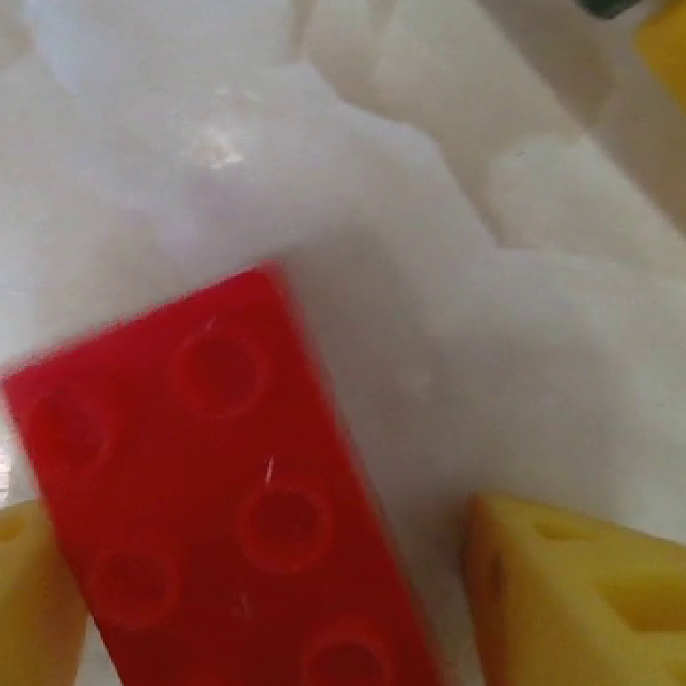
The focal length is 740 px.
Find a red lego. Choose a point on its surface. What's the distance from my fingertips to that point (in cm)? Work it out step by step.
Where the fingertips would meet: at (279, 531), depth: about 9.3 cm
Red lego: at (230, 555), depth: about 7.3 cm
Ahead = object depth - fingertip depth = 7.3 - 9.3 = -2.0 cm
Right of the fingertips: about -0.5 cm
Down from the fingertips: about -0.5 cm
Distance = sqrt(ahead^2 + right^2 + down^2) = sqrt((-2.0)^2 + (-0.5)^2 + (-0.5)^2) = 2.1 cm
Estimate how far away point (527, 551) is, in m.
0.074
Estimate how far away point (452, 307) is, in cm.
9.2
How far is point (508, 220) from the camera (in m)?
0.091
